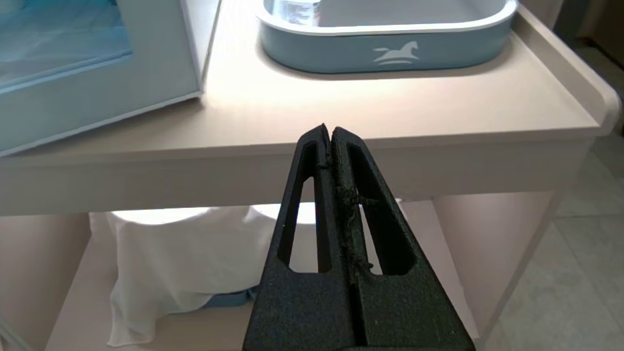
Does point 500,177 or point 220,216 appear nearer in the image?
point 500,177

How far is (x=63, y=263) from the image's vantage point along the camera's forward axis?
0.870m

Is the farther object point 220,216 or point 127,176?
point 220,216

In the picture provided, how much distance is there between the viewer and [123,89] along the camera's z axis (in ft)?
1.514

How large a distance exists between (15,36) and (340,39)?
0.411 metres

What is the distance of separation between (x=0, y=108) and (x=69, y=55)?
0.355 feet

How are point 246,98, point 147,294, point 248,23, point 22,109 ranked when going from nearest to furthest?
point 22,109, point 246,98, point 248,23, point 147,294

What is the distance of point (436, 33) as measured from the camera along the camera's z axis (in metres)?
0.515

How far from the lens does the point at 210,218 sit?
71.5 centimetres

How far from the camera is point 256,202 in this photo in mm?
513

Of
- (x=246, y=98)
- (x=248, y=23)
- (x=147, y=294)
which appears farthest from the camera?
(x=147, y=294)

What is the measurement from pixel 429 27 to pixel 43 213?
0.514 m

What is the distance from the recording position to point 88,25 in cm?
54.4

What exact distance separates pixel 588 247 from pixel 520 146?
1186 millimetres

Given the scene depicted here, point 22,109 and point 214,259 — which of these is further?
point 214,259

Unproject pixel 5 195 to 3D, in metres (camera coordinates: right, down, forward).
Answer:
(-0.356, 0.023, 0.483)

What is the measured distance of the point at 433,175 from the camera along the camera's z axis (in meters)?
0.501

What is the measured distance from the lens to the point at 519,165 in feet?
1.641

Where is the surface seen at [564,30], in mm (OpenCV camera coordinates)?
(1300, -751, 2265)

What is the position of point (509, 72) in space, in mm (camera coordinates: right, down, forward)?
(242, -127, 540)

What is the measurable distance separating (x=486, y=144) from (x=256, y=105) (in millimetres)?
257

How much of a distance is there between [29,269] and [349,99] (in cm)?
66.3

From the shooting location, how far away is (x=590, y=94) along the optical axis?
1.562 ft
